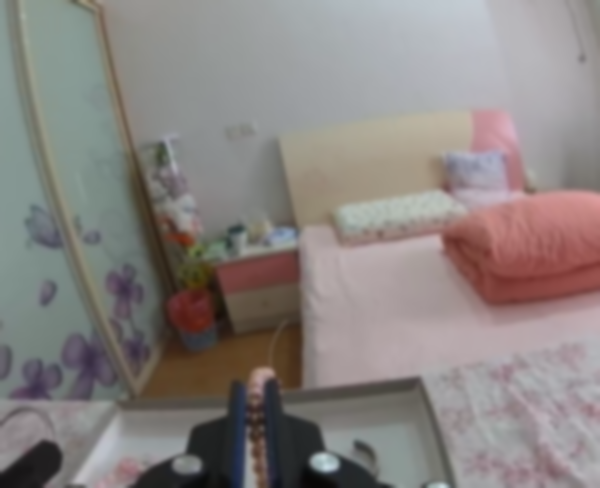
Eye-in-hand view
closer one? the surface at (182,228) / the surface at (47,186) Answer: the surface at (47,186)
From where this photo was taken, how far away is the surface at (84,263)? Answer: roughly 1.40 m
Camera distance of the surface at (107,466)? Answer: roughly 0.28 m
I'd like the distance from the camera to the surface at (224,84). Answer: roughly 2.01 m
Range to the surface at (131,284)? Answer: roughly 1.81 m
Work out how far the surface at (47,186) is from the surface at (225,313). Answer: roughly 1.25 m
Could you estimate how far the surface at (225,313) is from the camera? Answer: roughly 2.12 m
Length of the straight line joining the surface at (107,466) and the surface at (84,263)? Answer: roughly 1.35 m
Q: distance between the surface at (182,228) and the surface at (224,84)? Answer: roughly 0.89 m
